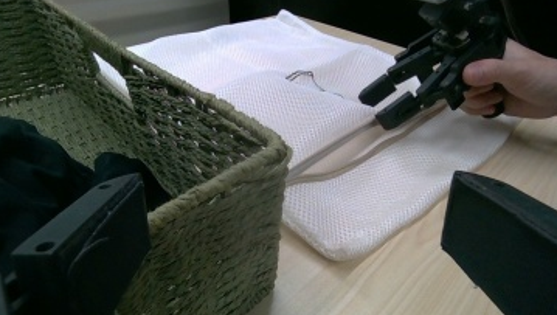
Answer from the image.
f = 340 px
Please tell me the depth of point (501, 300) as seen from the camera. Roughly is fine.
Close to 0.08 m.
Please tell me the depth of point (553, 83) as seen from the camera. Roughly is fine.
Close to 0.32 m.
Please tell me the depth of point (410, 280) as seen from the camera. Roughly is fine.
Close to 0.24 m.
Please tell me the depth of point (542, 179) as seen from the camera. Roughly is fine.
Close to 0.33 m.
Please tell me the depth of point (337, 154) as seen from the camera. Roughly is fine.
Close to 0.32 m.
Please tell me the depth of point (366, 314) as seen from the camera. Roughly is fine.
Close to 0.21 m.
